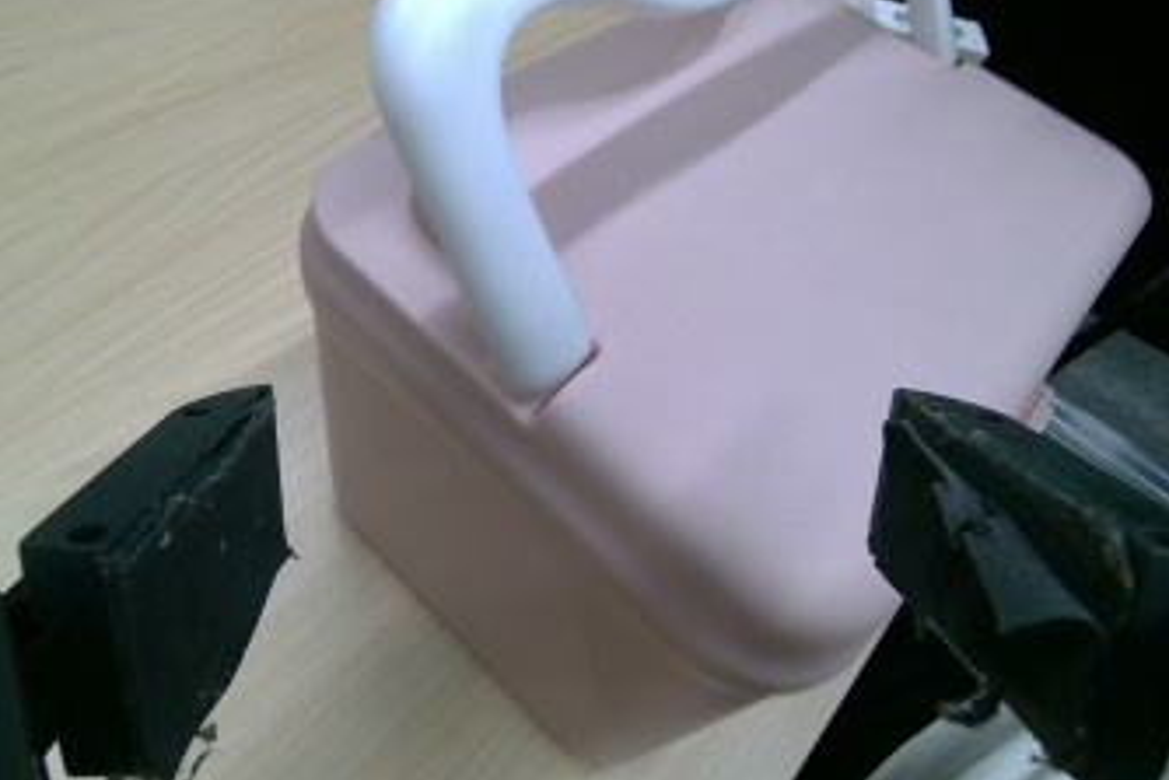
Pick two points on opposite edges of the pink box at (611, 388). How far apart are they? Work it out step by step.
True size ≈ 23.6 cm
Endpoints: (454, 627), (856, 16)
Size in the image = √((856 − 454)² + (627 − 16)²) = 731 px
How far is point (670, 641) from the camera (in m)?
0.148
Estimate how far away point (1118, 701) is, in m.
0.063
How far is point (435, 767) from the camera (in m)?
0.241
